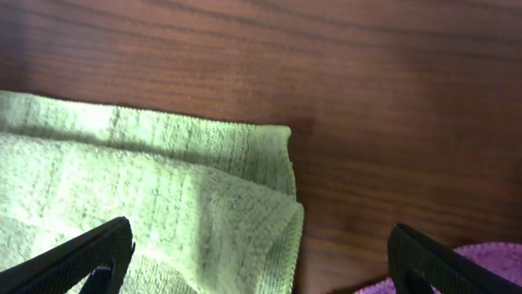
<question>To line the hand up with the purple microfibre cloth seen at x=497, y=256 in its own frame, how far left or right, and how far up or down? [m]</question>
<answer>0.111 metres to the right / 0.026 metres down</answer>
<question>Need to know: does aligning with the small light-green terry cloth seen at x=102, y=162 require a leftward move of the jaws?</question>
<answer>yep</answer>
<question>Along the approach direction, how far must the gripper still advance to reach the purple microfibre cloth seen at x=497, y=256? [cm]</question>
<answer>about 1.9 centimetres</answer>
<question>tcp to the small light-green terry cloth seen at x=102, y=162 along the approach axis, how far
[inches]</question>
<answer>about 2.6 inches</answer>
